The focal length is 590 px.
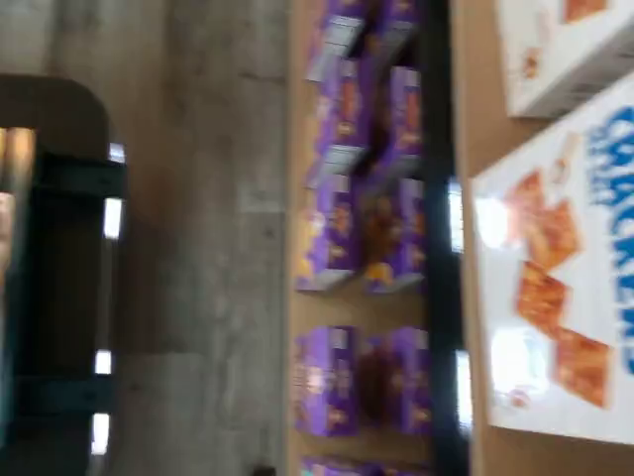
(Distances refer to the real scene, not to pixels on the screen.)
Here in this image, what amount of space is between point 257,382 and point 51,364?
0.422 metres

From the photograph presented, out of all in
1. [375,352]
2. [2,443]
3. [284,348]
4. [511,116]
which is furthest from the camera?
[284,348]

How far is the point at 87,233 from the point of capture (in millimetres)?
684

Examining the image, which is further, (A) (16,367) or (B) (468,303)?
(A) (16,367)

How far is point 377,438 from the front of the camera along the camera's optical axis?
0.956m

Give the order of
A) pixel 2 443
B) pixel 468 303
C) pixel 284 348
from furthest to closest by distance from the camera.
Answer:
pixel 284 348
pixel 2 443
pixel 468 303

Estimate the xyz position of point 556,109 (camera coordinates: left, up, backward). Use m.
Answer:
(-0.136, 0.082, -0.354)

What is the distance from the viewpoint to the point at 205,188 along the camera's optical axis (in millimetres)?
1072

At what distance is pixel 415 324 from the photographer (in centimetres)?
102.1

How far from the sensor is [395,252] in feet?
2.861

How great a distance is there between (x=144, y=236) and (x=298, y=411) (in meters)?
0.401

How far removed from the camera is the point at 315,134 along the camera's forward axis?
0.954 m

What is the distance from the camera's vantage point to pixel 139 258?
101.7cm

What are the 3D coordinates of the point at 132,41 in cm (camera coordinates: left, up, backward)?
(35.6, 38.2, -110.9)

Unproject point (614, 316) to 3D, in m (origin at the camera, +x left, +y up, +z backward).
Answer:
(-0.112, -0.026, -0.233)

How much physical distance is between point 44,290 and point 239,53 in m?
0.662

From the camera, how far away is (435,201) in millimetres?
397

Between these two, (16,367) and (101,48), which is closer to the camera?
(16,367)

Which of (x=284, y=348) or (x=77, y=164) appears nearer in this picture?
(x=77, y=164)

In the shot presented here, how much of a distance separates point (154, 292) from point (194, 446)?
10.28 inches

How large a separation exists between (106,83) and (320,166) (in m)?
0.447

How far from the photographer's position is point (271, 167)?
110.9cm

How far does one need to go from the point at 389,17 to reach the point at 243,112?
0.336 metres
